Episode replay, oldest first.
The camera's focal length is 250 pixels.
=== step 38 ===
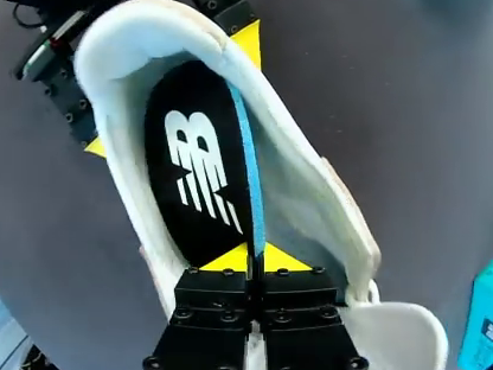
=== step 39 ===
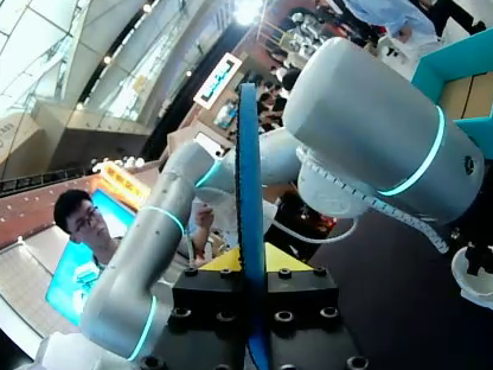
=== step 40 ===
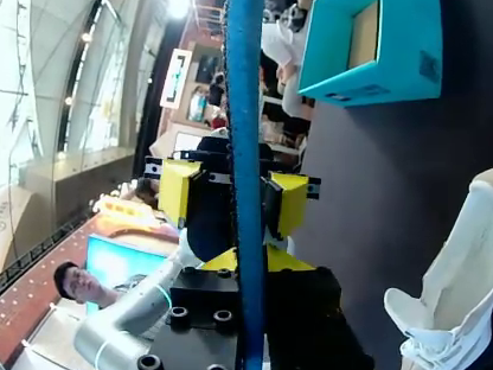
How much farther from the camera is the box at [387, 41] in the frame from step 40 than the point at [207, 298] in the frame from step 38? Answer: 177 millimeters
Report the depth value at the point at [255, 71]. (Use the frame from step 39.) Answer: 6519 millimeters
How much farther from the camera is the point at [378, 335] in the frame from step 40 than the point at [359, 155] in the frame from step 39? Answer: 178 millimeters
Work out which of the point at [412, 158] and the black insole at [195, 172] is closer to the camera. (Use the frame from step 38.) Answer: the black insole at [195, 172]
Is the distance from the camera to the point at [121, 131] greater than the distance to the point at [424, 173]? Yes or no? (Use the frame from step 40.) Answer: yes
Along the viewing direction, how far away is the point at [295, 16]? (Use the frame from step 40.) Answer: 3547 millimeters
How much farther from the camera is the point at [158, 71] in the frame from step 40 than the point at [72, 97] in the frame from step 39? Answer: 2081 millimeters
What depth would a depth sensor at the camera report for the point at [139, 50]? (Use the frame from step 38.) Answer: 72 millimeters
